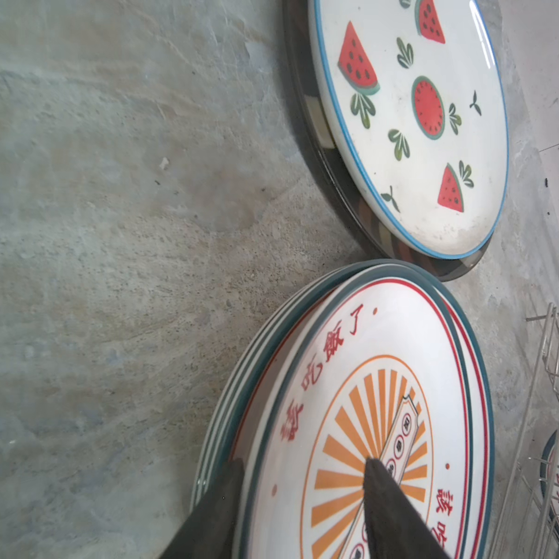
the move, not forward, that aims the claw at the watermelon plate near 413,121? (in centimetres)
7.6 centimeters right / 9.3 centimeters up
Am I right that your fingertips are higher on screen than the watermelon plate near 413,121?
no
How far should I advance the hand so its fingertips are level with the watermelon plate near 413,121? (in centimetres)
17.2 centimeters
